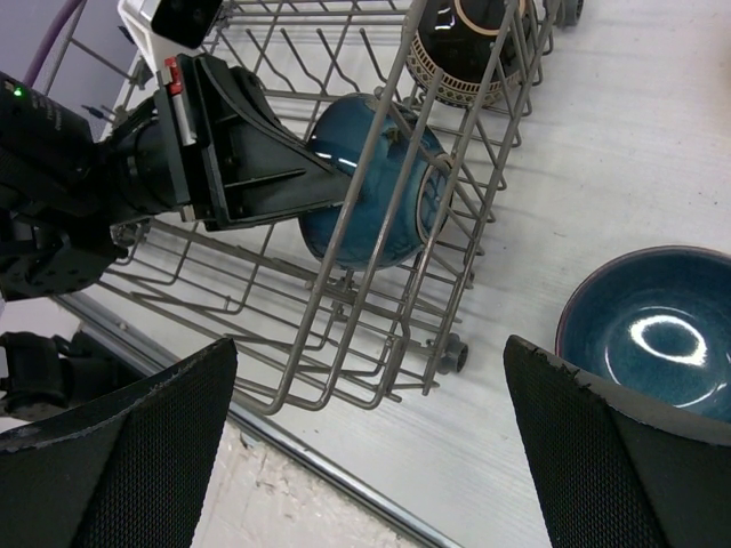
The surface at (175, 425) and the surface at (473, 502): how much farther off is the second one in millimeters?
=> 270
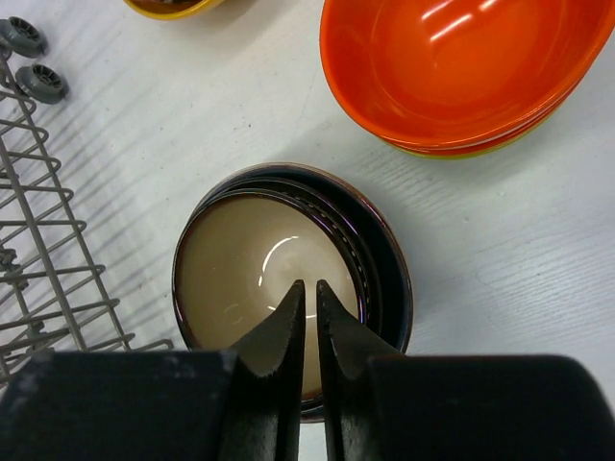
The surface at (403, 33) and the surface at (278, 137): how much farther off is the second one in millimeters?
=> 88
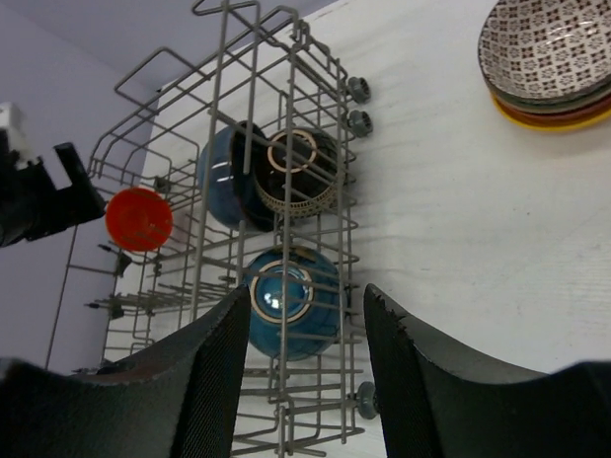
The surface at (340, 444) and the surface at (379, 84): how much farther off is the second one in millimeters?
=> 93
